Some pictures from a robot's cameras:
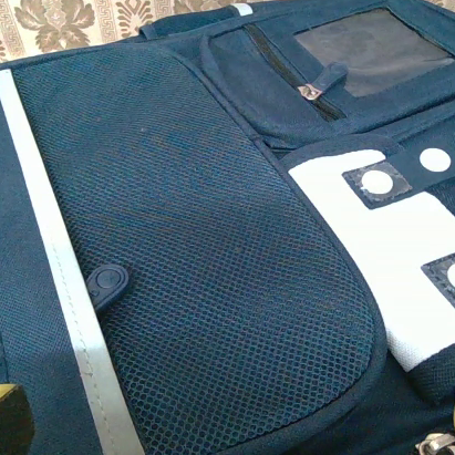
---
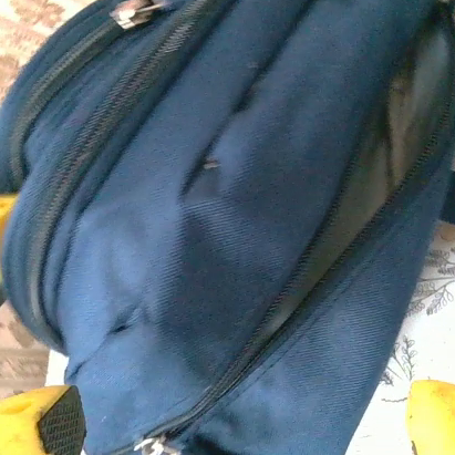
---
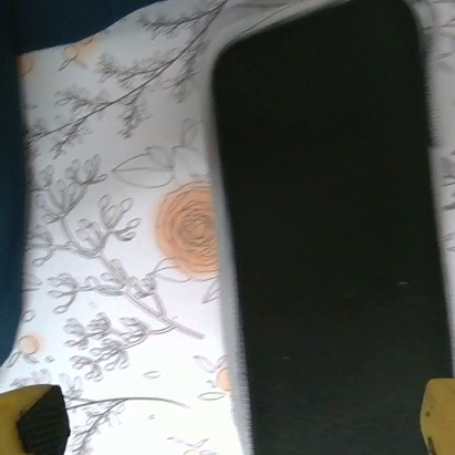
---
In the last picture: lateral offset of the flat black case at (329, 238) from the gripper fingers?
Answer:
Close to 3.2 cm right.
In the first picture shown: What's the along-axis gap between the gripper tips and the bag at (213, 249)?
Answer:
Something like 8.1 cm.
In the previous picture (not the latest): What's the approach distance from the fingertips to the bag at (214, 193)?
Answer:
Approx. 4.8 cm.
